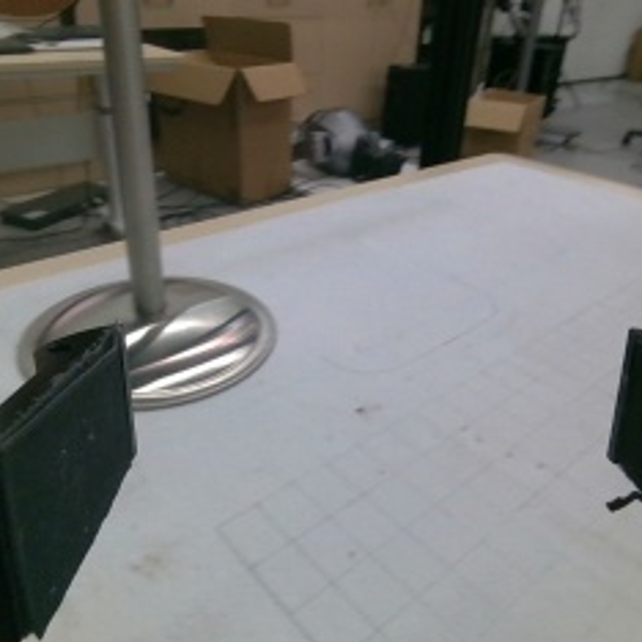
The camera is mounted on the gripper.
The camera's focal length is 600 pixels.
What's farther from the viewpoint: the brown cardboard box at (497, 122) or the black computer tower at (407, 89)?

the black computer tower

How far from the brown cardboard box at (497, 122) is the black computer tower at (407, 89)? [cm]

around 74.0 centimetres

